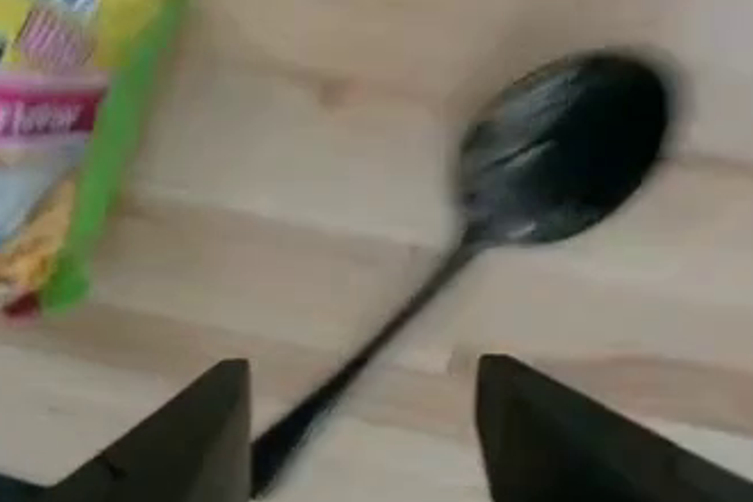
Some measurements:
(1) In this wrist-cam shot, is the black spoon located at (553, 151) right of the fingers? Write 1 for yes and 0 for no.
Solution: 1
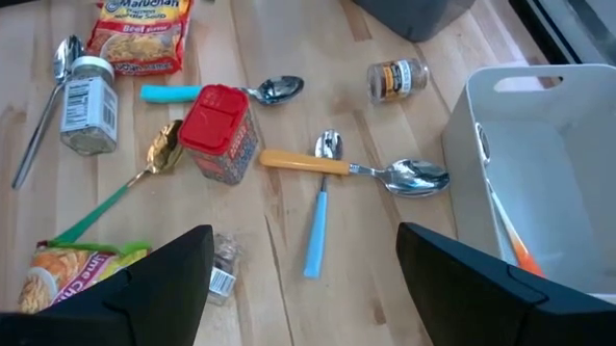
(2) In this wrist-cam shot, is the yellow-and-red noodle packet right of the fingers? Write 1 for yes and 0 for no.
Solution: 0
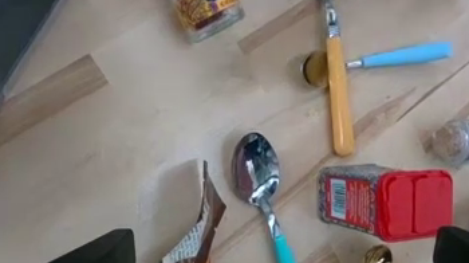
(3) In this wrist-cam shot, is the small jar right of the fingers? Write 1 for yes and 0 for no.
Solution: 0
